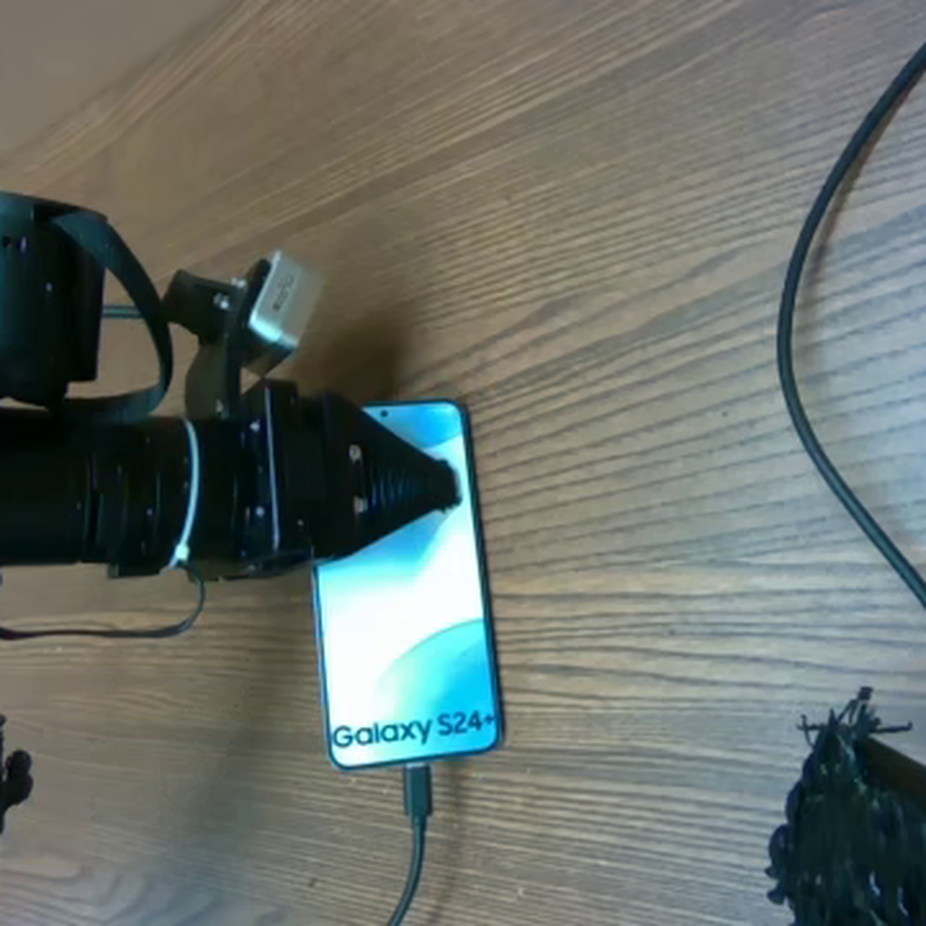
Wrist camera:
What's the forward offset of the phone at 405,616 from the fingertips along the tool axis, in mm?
238 mm.
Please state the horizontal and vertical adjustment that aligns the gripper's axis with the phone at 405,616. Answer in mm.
2 mm left; 147 mm down.
